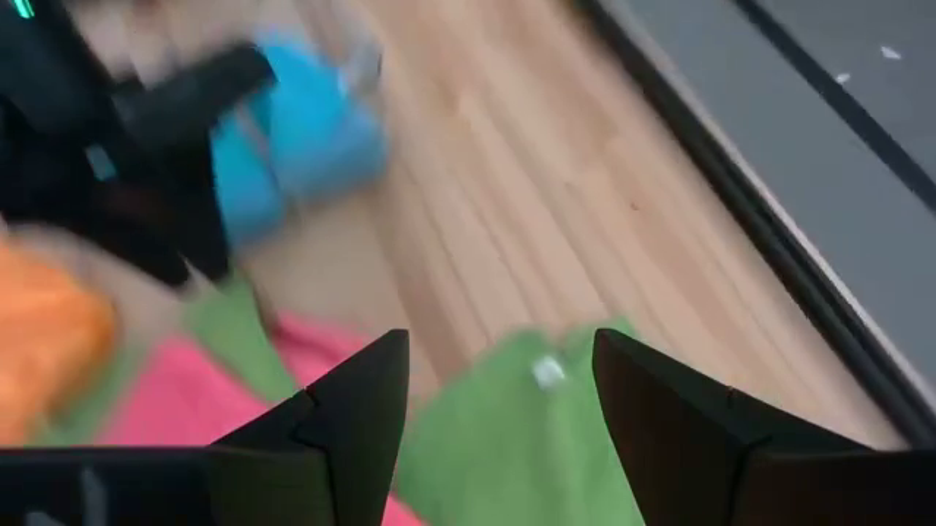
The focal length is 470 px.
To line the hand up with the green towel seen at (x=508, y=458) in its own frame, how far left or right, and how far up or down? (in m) Right: 0.019 metres, down: 0.180 metres.
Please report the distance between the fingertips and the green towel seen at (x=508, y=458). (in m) 0.241 metres.
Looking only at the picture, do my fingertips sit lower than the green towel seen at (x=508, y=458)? No.
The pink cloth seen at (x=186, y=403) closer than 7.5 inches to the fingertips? no
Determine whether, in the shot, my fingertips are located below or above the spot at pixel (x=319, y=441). Above.
